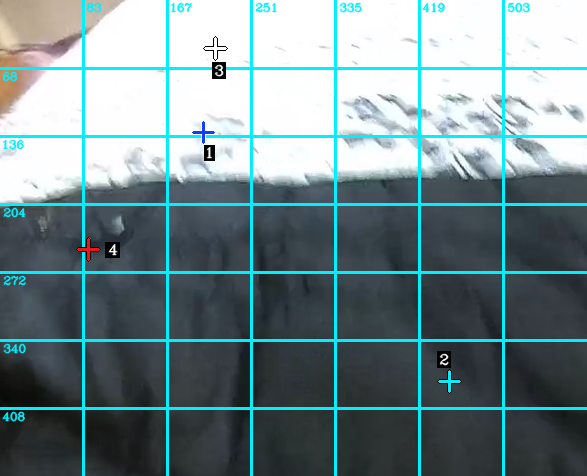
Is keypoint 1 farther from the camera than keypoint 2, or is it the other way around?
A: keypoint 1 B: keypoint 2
A
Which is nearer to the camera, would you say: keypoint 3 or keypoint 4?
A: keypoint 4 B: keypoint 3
A
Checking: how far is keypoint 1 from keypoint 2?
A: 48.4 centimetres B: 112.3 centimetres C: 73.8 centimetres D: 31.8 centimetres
D
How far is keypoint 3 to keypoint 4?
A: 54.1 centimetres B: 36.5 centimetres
B
